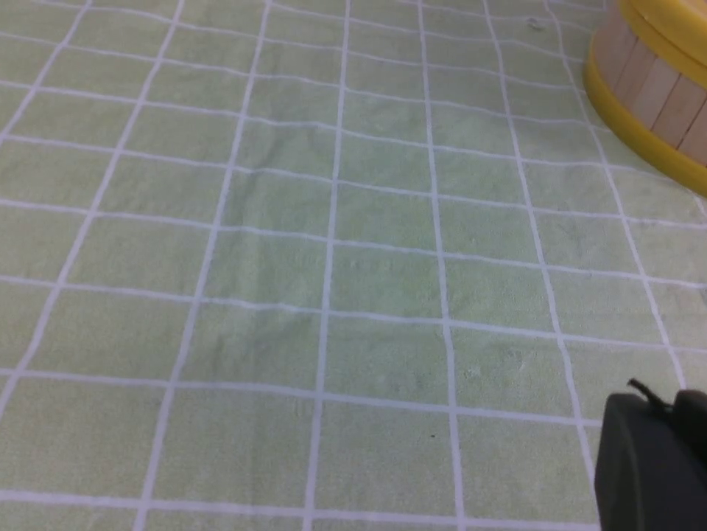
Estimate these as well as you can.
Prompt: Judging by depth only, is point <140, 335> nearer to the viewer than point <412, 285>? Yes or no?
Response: yes

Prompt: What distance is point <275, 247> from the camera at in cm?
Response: 27.6 centimeters

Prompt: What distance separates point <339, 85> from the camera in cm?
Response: 36.7 centimeters

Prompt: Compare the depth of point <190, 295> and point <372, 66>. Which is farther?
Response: point <372, 66>

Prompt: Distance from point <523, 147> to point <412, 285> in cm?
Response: 12.8 centimeters

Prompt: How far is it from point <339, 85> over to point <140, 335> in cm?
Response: 19.1 centimeters

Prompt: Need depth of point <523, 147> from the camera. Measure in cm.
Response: 35.5 centimeters

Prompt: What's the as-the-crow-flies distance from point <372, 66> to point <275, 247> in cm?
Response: 15.9 centimeters

